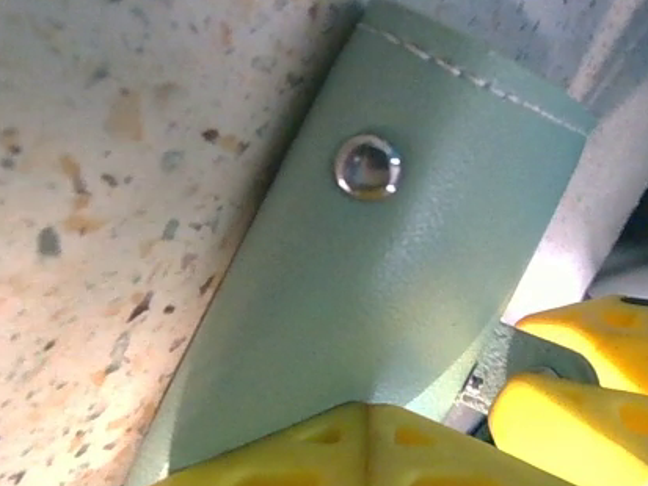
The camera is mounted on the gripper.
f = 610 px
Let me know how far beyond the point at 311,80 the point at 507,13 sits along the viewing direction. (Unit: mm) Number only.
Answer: 31
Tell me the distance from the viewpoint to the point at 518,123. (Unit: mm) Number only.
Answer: 76
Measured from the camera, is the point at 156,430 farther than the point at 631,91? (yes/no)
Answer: no
